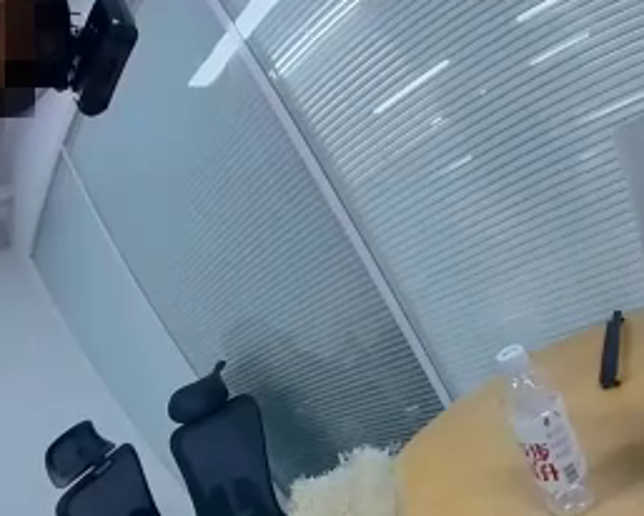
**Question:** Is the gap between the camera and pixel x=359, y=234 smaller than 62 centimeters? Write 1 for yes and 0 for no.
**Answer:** 0

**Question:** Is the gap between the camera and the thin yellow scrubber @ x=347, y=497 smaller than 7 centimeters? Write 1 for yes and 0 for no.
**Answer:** 0

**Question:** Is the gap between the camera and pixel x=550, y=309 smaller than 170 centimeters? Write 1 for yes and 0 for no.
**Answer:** 1

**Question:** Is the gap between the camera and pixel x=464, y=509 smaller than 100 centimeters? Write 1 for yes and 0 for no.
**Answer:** 1

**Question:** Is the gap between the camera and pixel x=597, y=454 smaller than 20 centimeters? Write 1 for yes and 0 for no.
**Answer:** 0

